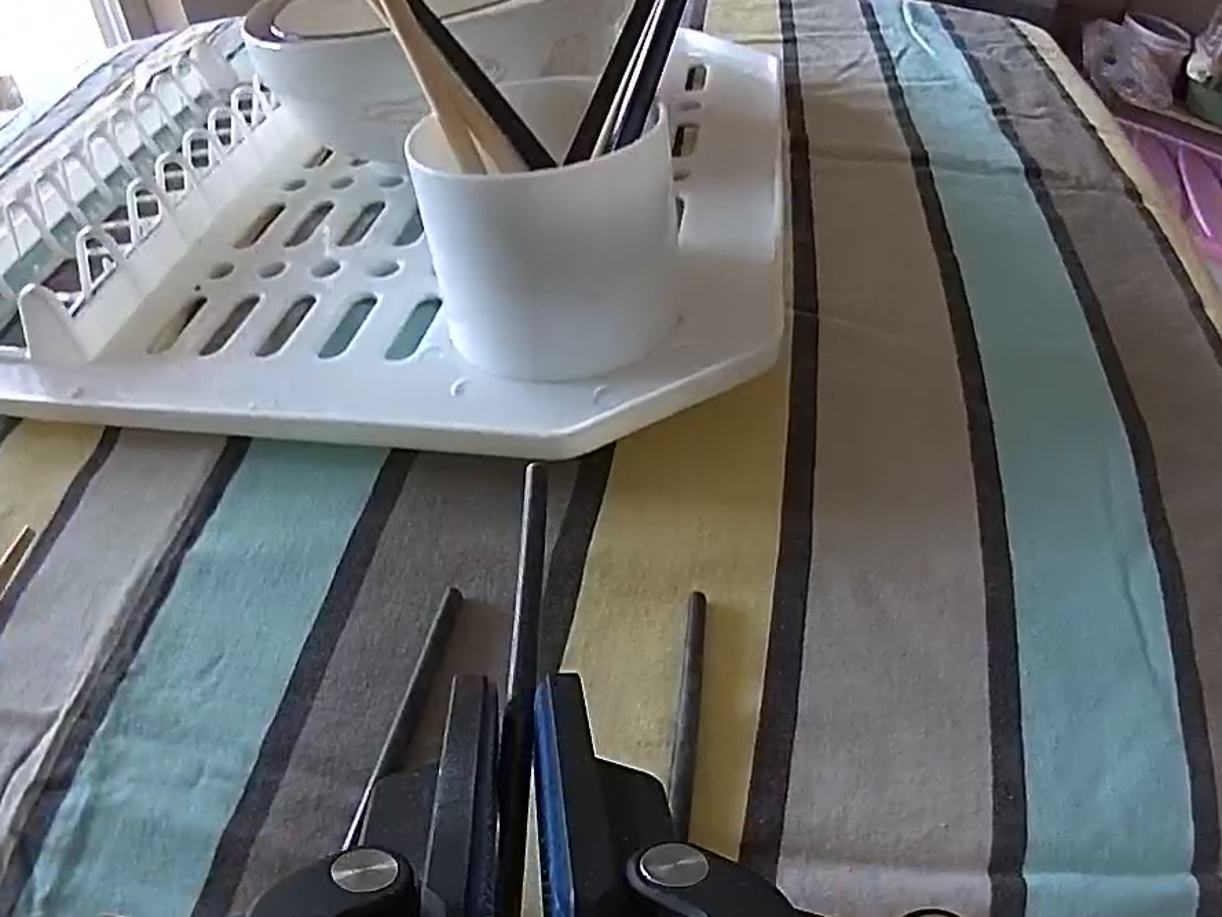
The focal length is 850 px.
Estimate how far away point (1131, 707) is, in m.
0.147
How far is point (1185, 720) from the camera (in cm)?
14.1
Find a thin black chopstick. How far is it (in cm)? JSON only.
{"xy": [630, 102], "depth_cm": 19.9}
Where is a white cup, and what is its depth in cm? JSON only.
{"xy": [553, 263], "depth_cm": 19.5}
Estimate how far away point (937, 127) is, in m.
0.317
